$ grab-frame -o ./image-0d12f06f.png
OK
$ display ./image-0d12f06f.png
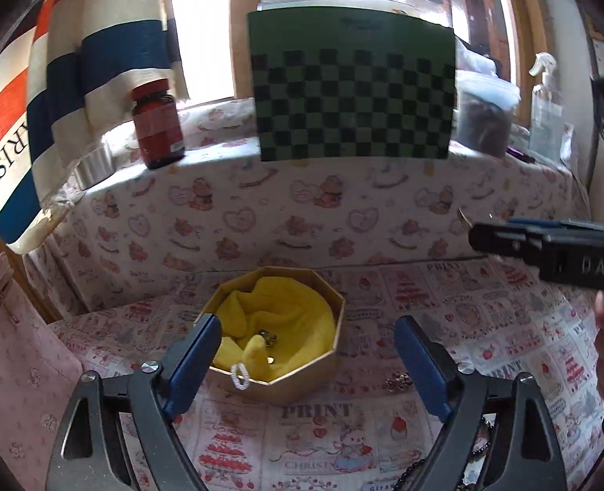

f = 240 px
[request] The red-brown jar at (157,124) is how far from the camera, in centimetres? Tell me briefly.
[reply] Approximately 20.8 centimeters.
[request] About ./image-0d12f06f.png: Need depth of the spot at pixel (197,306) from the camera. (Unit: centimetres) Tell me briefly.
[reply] Approximately 25.5 centimeters.
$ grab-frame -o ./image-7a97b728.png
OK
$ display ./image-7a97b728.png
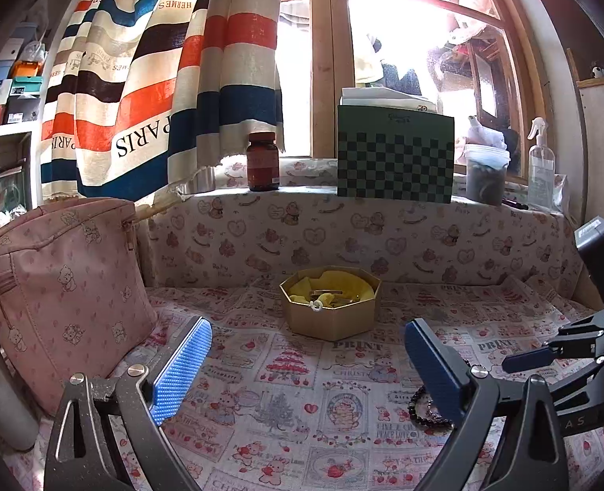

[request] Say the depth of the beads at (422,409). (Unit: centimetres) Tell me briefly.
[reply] Its depth is about 15.0 centimeters.
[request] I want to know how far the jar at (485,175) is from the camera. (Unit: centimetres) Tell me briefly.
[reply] It's about 32.8 centimeters away.
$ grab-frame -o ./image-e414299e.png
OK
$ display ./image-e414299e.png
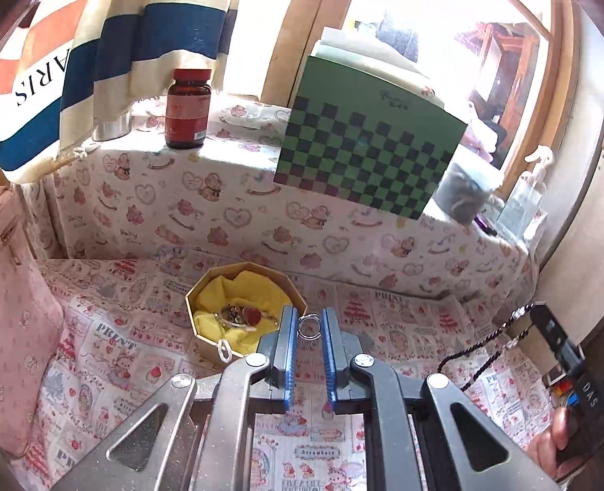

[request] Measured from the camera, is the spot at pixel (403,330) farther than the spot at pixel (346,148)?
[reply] Yes.
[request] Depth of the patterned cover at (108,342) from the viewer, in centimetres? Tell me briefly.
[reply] That's 18.2 centimeters.
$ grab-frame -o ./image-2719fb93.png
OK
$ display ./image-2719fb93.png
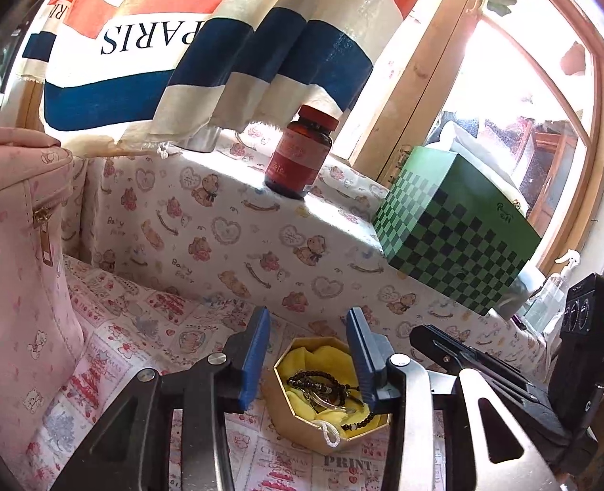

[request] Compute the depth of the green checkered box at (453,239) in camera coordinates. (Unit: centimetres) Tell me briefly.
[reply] I'd say 21.3 centimeters.
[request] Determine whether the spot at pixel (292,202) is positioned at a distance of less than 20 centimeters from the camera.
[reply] No.
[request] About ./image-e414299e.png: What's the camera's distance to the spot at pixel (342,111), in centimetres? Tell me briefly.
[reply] Depth: 19.4 centimeters.
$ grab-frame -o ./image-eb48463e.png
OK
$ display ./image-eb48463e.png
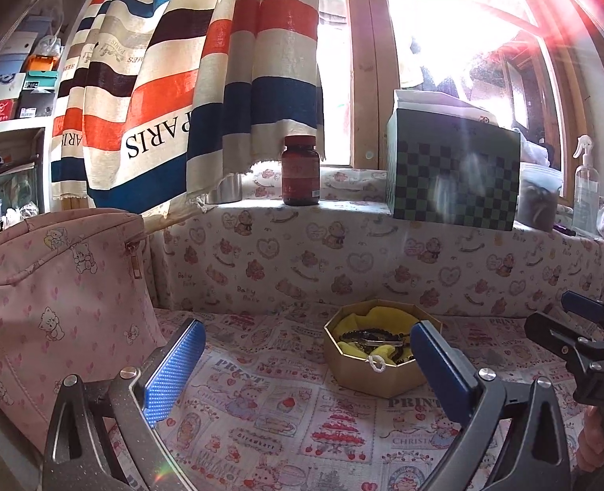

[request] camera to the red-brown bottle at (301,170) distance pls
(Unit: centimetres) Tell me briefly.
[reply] 33.1 centimeters or so.
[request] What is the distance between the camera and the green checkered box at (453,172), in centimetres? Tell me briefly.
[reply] It's about 23.6 centimeters away.
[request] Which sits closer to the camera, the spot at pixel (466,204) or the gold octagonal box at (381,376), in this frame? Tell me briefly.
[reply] That would be the gold octagonal box at (381,376).
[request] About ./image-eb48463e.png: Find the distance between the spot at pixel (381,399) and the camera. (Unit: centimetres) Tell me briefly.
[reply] About 18.1 centimeters.
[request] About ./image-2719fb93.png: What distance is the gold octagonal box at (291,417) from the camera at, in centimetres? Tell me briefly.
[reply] Somewhere near 15.7 centimeters.
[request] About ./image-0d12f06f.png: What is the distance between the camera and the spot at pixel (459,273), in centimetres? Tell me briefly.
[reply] Approximately 27.0 centimeters.
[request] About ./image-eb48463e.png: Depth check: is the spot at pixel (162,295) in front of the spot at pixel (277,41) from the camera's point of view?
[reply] No.
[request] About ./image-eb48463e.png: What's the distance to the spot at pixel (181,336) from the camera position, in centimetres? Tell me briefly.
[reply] It's roughly 8.8 centimeters from the lens.
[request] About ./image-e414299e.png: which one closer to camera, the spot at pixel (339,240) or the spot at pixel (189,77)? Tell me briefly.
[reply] Looks like the spot at pixel (189,77).
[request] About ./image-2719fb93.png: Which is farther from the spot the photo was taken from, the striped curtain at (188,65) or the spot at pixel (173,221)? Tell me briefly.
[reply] The spot at pixel (173,221) is farther.
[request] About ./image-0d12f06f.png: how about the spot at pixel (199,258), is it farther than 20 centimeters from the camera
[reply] Yes.
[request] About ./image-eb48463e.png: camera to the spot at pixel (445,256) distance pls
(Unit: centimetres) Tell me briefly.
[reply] Roughly 29.2 centimeters.
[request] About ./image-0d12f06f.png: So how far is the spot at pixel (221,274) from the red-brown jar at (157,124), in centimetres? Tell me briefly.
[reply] Around 19.8 centimeters, point to point.
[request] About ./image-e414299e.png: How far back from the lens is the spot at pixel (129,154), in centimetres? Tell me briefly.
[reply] Roughly 23.7 centimeters from the viewpoint.
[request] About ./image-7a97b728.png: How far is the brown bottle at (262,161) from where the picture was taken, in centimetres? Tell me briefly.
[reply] 38.7 centimeters.
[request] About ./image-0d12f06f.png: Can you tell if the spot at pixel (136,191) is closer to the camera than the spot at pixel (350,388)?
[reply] No.
